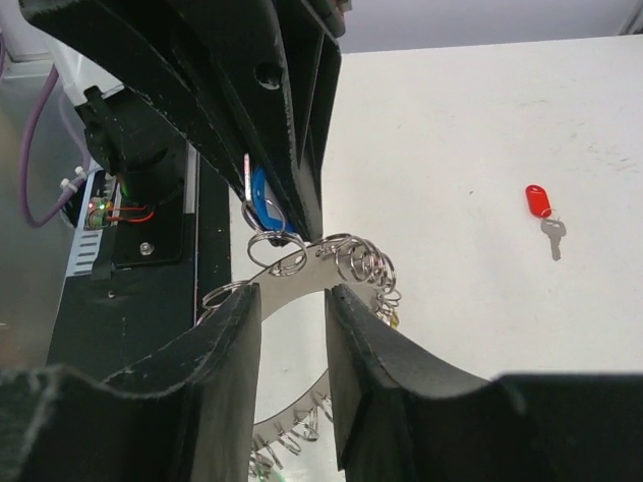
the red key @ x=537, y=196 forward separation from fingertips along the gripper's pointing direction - 10.5 in
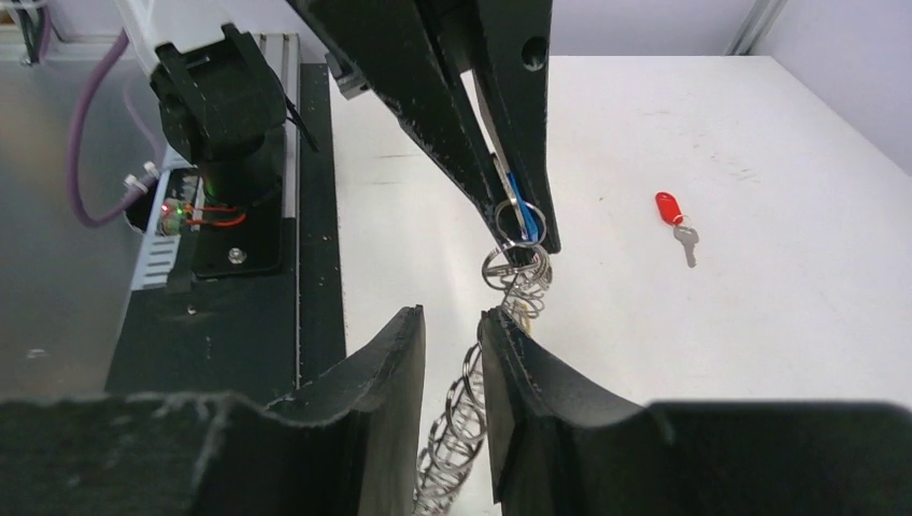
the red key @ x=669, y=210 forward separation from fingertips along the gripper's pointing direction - 10.6 in
